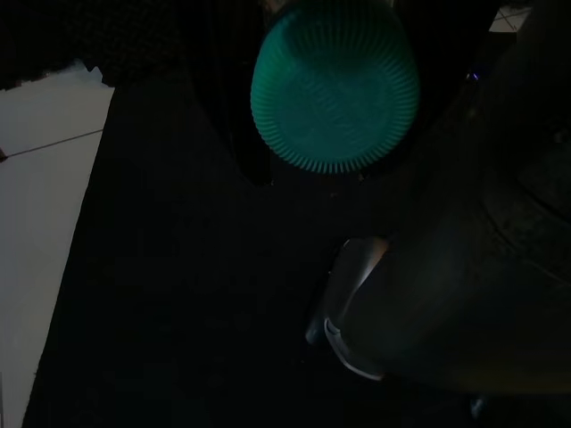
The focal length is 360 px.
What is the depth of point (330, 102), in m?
0.069
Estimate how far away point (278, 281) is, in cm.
57.8
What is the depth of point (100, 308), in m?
0.571
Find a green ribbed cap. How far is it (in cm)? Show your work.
Position in the image: (335, 86)
Endpoints: (252, 86), (419, 86)
Apparent size = 419 − 252 = 167 px
Real size ≈ 3.2 cm
Depth = focal length × real size ÷ apparent size = 360 × 3.2 ÷ 167 = 6.9 cm
